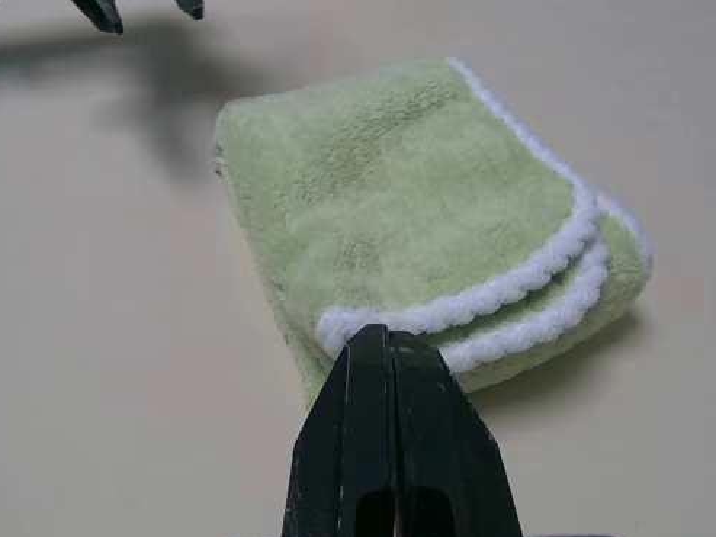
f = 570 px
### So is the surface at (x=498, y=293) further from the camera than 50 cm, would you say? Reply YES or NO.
NO

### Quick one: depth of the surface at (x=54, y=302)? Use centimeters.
22 cm from the camera.

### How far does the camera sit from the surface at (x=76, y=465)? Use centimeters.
That's 18 cm.

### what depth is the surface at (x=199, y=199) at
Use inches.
Estimated at 11 in.

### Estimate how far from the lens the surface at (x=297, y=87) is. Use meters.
It's about 0.37 m away.

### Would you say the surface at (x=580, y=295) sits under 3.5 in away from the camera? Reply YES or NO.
NO

